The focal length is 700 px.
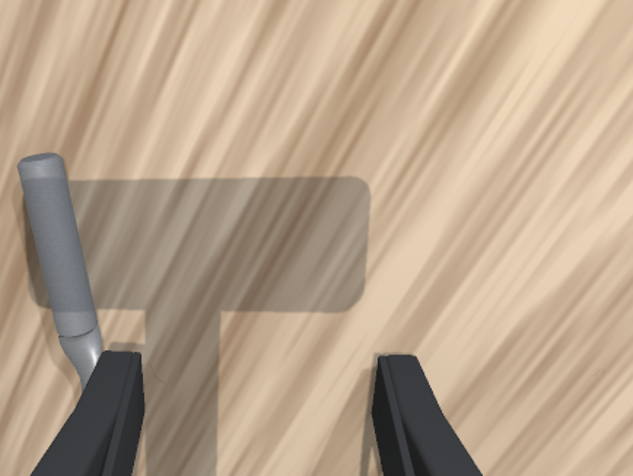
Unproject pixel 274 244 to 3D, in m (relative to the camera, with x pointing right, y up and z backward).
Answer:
(-0.010, -0.002, -0.168)

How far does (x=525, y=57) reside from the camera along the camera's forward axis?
14.6 centimetres

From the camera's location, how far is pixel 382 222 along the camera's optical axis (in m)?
0.163

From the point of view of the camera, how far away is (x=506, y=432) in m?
0.179

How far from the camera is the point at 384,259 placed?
166 millimetres

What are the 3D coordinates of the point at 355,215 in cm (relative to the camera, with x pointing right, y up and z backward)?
(0.9, 0.5, -16.3)

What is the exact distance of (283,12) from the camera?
0.148 m

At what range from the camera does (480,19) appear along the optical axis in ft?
0.474

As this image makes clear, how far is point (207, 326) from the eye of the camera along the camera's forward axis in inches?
7.02

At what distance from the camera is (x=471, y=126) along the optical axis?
0.500 feet

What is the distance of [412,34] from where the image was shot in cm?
14.7
